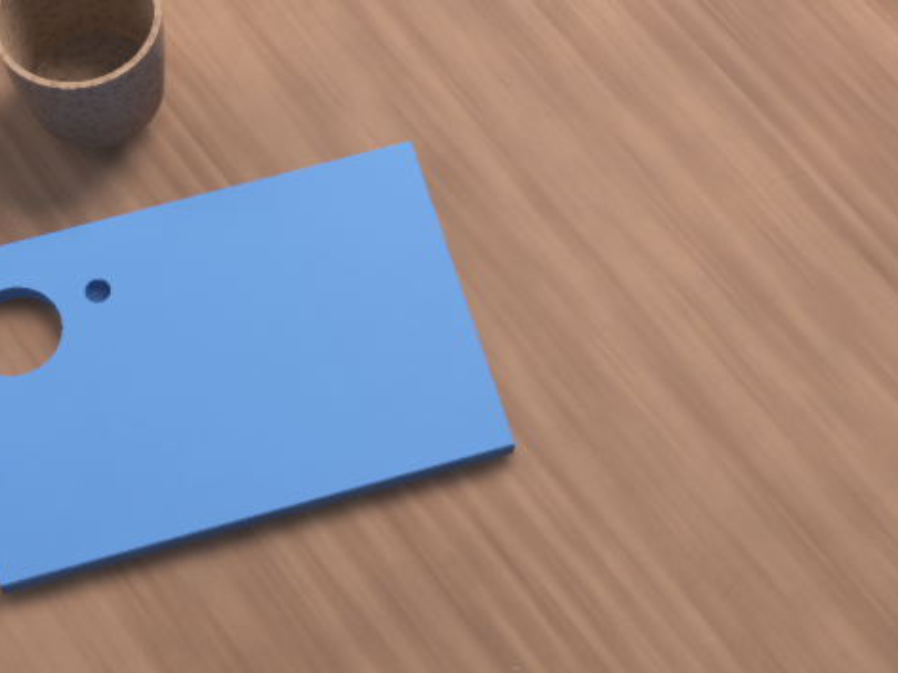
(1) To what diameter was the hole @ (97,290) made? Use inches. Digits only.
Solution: 0.4
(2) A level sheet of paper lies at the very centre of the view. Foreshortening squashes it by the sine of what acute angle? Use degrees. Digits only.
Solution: 66
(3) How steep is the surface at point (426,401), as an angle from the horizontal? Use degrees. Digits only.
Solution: 0
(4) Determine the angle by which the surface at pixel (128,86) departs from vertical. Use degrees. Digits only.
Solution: 4
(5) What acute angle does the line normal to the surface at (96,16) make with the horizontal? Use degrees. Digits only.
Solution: 7
